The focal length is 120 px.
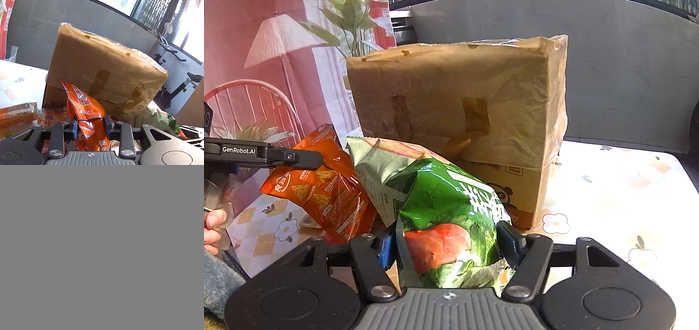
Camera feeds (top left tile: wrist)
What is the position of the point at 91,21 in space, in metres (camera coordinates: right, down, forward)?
(-0.118, -0.762, 1.374)

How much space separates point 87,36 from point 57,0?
1264 millimetres

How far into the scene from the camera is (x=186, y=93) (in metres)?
1.273

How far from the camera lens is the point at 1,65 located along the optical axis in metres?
0.376

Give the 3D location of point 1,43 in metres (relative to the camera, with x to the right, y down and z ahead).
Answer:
(-0.578, -0.244, 0.512)

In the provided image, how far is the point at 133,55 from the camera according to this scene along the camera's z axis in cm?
25.5

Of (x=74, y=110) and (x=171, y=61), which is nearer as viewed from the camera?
(x=74, y=110)

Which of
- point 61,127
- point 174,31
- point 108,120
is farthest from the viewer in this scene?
point 174,31

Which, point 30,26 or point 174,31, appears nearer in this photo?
point 30,26

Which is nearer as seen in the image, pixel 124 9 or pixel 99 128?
pixel 99 128

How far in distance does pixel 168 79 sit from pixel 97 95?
70.05 inches

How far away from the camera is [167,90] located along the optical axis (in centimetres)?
168.6

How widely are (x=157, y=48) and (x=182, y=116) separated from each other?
1.341 meters

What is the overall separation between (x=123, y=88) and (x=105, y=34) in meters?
1.420

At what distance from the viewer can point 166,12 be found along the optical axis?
1887mm

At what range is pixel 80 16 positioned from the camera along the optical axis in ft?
4.224

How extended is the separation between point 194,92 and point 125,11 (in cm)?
144.3

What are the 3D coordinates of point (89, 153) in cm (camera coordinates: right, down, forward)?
(-0.6, 3.9, 5.8)

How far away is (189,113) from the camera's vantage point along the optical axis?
35.74 inches

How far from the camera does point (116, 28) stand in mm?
1567

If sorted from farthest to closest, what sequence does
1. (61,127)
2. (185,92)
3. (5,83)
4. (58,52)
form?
(185,92) > (5,83) > (58,52) > (61,127)

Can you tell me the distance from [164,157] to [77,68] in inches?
8.86

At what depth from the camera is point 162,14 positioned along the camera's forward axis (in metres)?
1.920
